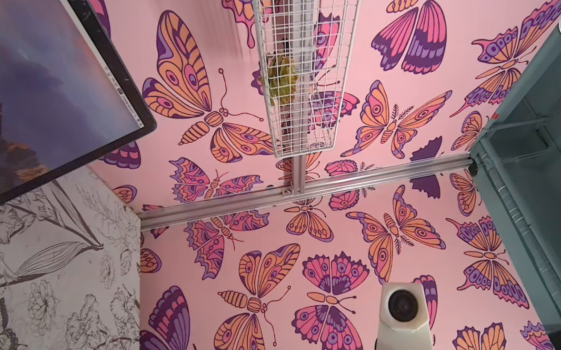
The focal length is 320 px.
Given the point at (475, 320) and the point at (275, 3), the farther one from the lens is the point at (475, 320).
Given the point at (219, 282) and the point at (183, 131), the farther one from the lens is the point at (219, 282).
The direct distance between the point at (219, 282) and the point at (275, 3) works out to 58.9 cm.
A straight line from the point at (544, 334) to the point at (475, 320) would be 16.6 cm long.
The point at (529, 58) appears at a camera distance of 63.8 cm.
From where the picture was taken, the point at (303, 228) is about 85.2 cm away.
